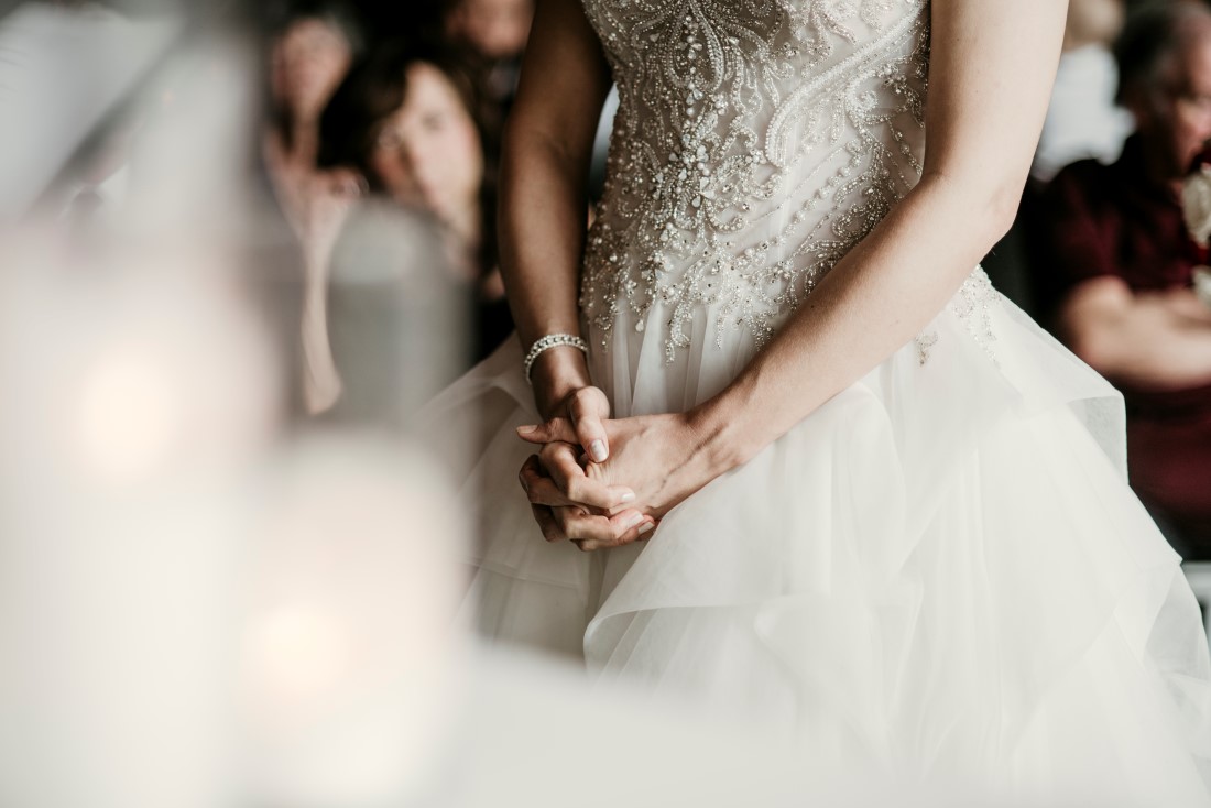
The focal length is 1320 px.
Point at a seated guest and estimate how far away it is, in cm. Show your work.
Position in the image: (424, 159)
Endpoints: (371, 57), (511, 328)
Apparent size = sqrt((511 - 371)^2 + (328 - 57)^2) = 305 px
True size ≈ 40.0 cm
Distance from the camera = focal length * true size / apparent size = 1320 * 40.0 / 305 = 173.1 cm
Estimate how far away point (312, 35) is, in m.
1.76
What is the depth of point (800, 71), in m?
0.91
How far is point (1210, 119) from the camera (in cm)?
154.1
